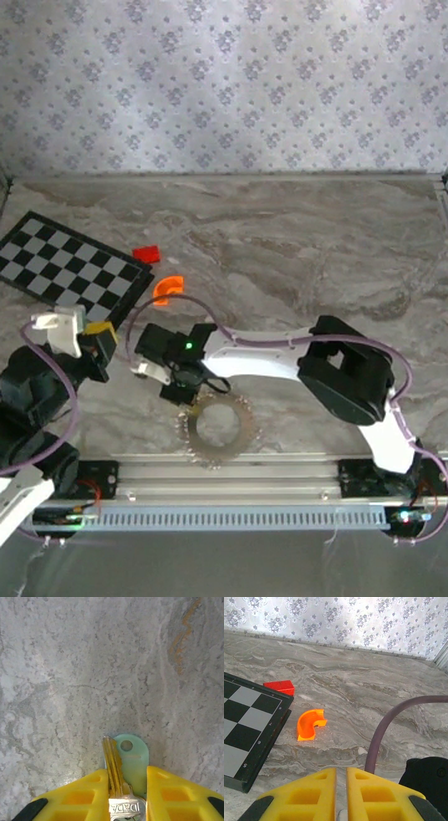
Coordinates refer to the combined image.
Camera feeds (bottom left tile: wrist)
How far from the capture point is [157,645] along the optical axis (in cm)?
8.2

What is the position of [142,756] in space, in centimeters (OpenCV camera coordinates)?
(1.5, 2.4, 9.0)

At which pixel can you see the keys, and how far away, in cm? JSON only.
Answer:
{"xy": [113, 767], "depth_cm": 8.9}

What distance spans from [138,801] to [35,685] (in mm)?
77

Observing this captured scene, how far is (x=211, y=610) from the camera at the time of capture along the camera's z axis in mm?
77

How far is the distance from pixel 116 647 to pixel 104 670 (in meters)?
0.01

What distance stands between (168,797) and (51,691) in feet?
0.23

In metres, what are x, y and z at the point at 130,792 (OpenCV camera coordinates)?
(0.009, 0.042, 0.090)

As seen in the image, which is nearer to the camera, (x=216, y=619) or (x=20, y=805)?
(x=216, y=619)

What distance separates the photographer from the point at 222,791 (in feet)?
0.30

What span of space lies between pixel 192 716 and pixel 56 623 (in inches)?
3.03

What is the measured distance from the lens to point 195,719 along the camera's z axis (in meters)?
0.09

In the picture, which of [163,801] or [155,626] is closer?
[163,801]

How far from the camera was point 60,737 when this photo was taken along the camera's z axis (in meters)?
0.09

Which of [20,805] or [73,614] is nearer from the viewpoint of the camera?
[73,614]

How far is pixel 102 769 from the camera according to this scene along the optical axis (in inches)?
3.53

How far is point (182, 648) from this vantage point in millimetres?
81

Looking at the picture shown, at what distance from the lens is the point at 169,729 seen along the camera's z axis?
0.09m
